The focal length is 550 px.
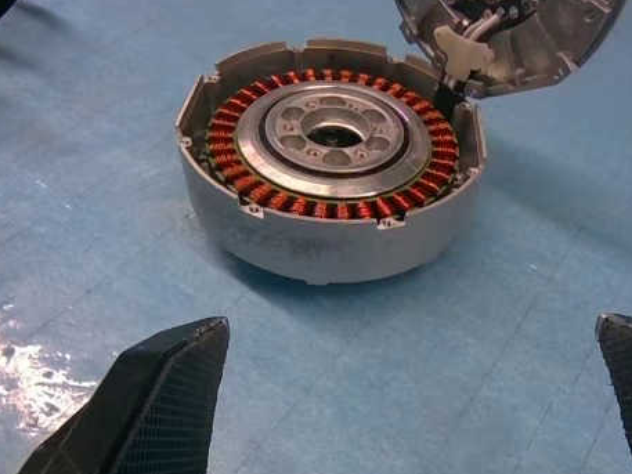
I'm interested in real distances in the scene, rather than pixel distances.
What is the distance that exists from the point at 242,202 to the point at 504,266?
100 millimetres

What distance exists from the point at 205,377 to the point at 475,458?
0.330 feet

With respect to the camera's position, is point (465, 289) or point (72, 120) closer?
point (465, 289)

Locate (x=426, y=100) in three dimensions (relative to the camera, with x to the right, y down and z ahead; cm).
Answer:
(4.3, -5.3, 21.2)

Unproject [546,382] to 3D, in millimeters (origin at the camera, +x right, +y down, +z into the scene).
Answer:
(75, 47, 171)

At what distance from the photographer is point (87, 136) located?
24.7 cm

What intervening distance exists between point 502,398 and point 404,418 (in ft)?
0.11

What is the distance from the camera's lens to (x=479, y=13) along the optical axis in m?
0.18

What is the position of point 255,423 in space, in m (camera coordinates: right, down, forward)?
(-0.018, 0.055, 0.160)

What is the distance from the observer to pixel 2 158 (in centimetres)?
23.7

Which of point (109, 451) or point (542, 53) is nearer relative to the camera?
point (109, 451)

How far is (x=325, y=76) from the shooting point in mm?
219

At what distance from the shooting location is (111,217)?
0.705ft

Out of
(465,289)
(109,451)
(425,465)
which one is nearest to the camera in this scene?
(109,451)

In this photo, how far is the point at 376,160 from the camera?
0.18 metres

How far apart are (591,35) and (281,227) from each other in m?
0.10

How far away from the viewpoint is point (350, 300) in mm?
189

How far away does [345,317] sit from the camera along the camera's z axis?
185 mm

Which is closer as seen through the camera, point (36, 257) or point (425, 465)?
point (425, 465)

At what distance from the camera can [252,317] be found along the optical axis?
0.18 m

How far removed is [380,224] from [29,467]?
11.9 cm

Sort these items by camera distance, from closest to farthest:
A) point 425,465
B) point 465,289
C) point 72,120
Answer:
point 425,465 < point 465,289 < point 72,120

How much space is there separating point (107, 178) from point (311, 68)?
94 millimetres
